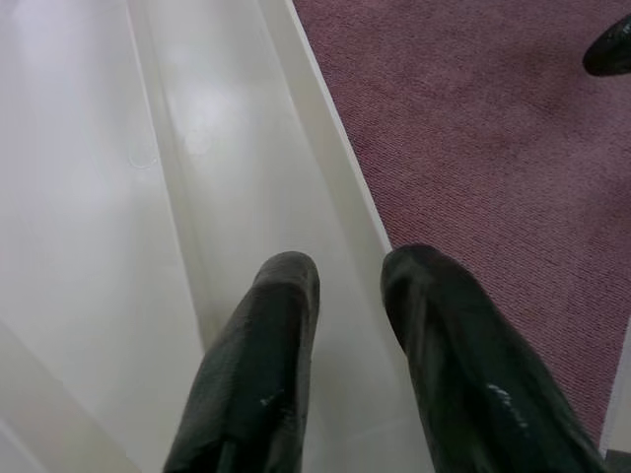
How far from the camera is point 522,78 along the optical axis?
0.586 feet

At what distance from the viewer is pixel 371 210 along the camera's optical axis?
6.20 inches

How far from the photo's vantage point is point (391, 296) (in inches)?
3.49

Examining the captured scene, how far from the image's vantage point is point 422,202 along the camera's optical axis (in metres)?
0.151

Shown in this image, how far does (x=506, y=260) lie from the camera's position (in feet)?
0.473

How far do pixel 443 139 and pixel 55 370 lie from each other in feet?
0.523

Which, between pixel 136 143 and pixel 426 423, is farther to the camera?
pixel 136 143

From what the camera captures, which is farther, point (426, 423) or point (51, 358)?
point (51, 358)

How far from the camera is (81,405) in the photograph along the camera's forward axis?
11.9 centimetres

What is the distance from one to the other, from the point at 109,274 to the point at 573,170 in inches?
7.03

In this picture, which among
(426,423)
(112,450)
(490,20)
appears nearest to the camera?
(426,423)

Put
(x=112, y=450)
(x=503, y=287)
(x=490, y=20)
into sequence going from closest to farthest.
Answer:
(x=112, y=450) < (x=503, y=287) < (x=490, y=20)

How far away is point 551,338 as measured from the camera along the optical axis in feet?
0.442

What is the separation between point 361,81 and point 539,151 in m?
0.079

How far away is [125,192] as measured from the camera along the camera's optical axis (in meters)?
0.146

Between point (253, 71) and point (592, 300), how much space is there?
0.160 meters

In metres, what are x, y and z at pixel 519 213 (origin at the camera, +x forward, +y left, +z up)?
(0.152, -0.076, 0.008)

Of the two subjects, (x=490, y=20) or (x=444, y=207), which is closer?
(x=444, y=207)

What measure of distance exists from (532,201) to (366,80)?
0.084 metres

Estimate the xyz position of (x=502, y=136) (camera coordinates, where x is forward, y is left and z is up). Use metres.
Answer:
(0.165, -0.075, 0.041)

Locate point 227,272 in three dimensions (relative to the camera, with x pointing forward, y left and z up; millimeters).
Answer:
(134, 31, -13)

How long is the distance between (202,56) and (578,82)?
0.167 m

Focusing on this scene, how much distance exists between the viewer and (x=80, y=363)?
0.407 feet
